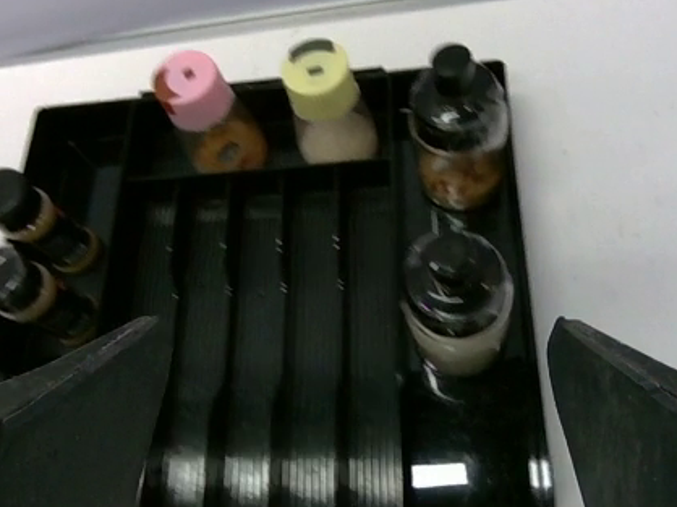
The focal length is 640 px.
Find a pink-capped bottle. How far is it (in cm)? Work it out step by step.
Position in the image: (221, 135)
Endpoints: (174, 55), (239, 169)
Apparent size = √((239 − 174)² + (169 − 55)²) = 131 px
Real size ≈ 9.6 cm
Depth = focal length × real size ÷ apparent size = 640 × 9.6 ÷ 131 = 46.9 cm
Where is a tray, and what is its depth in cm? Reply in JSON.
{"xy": [303, 421], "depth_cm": 43.3}
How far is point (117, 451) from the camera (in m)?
0.121
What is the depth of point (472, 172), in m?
0.445
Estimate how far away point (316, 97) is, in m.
0.422
